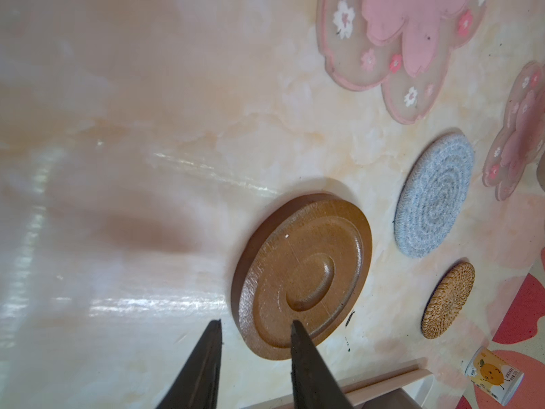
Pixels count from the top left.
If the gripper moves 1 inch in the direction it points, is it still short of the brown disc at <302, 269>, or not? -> yes
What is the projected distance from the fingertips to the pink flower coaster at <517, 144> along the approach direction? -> About 7.9 inches, forward only.
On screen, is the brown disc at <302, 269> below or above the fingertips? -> The brown disc at <302, 269> appears above the fingertips in the image.
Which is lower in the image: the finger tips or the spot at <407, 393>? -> In the image, the spot at <407, 393> appears lower than the finger tips.
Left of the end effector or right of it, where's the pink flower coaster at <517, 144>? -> The answer is right.
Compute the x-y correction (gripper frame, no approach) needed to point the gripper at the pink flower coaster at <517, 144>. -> Move 12.2 inches to the right and 0.9 inches up.
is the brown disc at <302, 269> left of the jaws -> no
